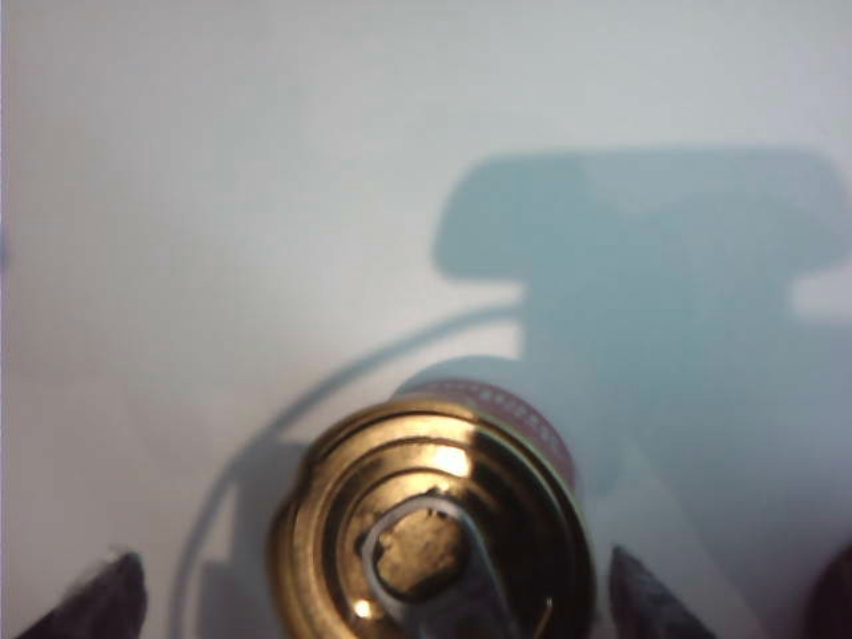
The gripper tips — how far from the can at (430, 522) in centimeters?
1.0 centimetres
